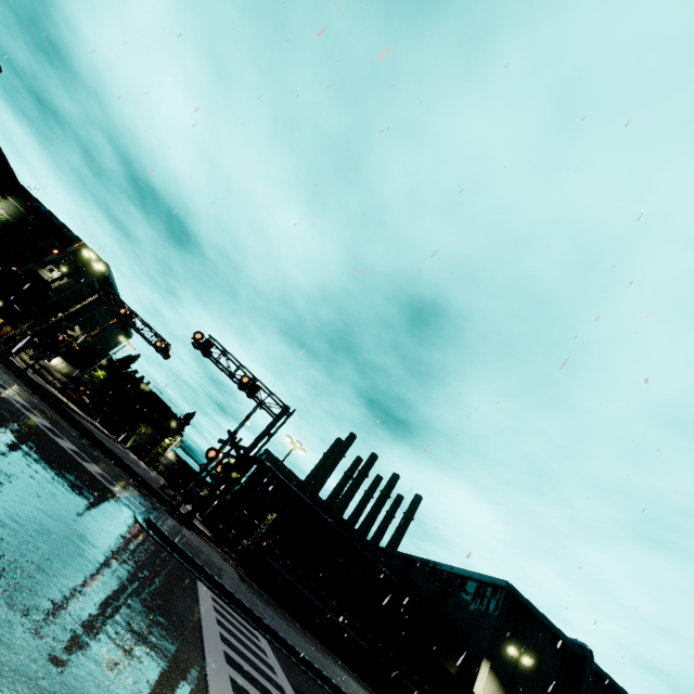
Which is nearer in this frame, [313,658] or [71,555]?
[71,555]

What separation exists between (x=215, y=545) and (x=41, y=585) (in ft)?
72.3

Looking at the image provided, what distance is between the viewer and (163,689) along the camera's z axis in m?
3.73

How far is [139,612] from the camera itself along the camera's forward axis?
502 cm

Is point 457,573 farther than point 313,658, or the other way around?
point 457,573

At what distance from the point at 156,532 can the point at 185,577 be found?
222 cm

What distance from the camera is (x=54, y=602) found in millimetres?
3561

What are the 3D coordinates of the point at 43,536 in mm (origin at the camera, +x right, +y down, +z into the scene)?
(-4139, 2584, 4738)

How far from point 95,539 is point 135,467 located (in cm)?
3890

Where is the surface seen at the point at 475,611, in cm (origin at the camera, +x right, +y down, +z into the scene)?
(1529, 3141, 4128)

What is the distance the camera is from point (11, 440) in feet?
25.4

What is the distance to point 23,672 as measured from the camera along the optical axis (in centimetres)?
248

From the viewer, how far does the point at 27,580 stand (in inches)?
139

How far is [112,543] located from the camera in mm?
6906

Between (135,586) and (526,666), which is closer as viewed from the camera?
(135,586)

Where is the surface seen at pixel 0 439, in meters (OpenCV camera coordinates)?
(-7.14, 1.91, 7.15)

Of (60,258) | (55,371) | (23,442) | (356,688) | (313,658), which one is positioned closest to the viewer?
(23,442)

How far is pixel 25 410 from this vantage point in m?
13.1

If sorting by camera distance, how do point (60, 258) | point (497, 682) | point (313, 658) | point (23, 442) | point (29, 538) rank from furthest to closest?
1. point (60, 258)
2. point (497, 682)
3. point (313, 658)
4. point (23, 442)
5. point (29, 538)

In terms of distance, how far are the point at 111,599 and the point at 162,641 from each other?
0.91 meters

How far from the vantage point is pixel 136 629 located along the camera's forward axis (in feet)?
14.6

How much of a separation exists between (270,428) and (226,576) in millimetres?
9598

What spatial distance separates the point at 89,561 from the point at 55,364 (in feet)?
202
